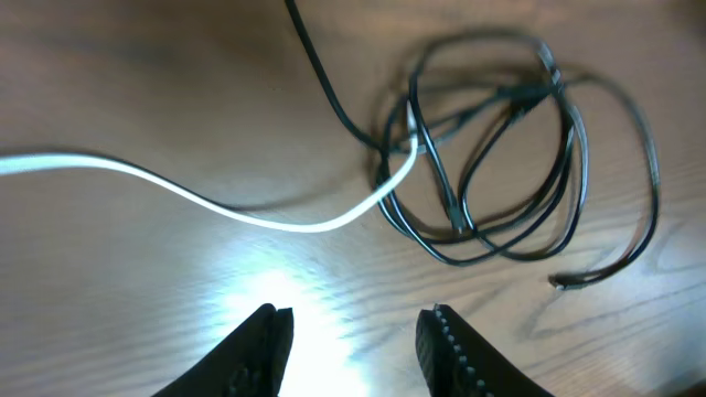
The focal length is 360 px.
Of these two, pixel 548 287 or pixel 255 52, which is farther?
pixel 548 287

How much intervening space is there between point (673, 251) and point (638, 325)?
0.07 meters

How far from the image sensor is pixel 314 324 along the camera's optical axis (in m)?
0.22

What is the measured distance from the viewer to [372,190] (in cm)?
21.6

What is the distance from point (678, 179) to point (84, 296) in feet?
1.44

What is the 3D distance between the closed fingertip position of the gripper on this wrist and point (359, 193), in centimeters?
12.4

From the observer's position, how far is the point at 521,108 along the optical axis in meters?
0.24

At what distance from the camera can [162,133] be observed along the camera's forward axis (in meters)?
0.17

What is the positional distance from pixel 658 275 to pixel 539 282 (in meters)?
0.14

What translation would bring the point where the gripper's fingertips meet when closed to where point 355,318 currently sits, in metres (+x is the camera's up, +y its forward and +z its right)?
(-0.042, 0.132, 0.001)

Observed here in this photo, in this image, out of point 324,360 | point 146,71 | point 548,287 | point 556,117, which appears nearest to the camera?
point 146,71

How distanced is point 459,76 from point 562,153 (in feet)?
0.34

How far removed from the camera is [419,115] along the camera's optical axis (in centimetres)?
21.5

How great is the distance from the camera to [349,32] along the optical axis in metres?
0.20

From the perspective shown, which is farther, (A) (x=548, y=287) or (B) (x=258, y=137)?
(A) (x=548, y=287)

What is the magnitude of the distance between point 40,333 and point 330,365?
0.15 metres

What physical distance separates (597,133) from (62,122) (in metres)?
0.33

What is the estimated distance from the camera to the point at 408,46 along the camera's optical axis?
20.9 cm

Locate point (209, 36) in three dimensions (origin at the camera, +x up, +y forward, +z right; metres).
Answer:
(0.080, 0.175, -0.072)

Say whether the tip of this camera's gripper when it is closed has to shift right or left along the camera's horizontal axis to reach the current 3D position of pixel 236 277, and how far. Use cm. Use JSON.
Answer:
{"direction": "left", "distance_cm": 6.5}

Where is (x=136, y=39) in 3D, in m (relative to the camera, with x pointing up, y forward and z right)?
(0.075, 0.165, -0.102)

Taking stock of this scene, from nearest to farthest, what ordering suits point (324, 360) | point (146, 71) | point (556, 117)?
point (146, 71)
point (324, 360)
point (556, 117)

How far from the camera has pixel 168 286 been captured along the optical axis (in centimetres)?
18.8

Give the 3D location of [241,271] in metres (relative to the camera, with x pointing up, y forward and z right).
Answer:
(-0.040, 0.199, -0.064)

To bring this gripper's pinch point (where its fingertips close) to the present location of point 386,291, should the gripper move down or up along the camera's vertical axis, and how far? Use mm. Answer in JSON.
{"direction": "down", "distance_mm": 26}

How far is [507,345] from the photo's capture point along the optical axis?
27.3cm

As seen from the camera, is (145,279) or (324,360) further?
(324,360)
